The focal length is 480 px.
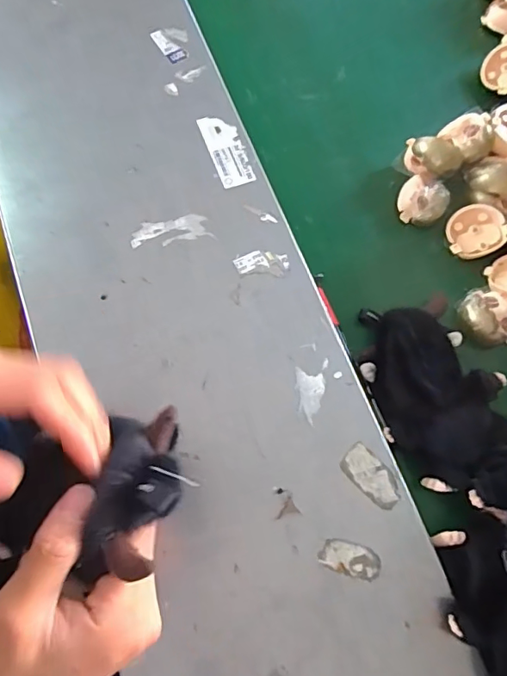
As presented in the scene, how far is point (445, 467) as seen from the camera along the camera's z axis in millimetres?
398

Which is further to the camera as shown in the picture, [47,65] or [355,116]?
[355,116]

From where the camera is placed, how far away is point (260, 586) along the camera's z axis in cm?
34.7

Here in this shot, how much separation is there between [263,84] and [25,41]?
0.820ft

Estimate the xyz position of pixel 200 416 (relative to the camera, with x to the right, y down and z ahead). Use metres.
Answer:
(-0.044, 0.061, 0.378)

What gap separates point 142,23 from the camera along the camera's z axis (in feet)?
1.57

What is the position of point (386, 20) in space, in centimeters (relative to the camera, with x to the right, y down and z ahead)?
(14.3, -35.4, 55.1)

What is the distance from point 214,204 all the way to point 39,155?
0.17m

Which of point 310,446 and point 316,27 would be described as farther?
point 316,27

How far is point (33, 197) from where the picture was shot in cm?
40.7

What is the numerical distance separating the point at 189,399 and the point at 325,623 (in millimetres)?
183

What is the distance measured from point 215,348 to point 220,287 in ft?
0.18

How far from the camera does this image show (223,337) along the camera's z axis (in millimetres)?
396

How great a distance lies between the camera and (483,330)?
445 millimetres

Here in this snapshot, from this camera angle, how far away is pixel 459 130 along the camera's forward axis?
1.568ft

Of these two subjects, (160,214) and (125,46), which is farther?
(125,46)

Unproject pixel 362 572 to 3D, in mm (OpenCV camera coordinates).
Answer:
(75, 168, 364)

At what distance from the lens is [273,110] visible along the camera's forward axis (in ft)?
1.68

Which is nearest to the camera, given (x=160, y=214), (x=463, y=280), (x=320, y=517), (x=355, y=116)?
(x=320, y=517)

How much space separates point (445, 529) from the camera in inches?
15.29

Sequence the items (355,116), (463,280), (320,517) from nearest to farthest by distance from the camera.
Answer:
(320,517) → (463,280) → (355,116)

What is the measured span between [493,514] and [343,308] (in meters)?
0.20

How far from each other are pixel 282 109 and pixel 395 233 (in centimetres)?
17.9
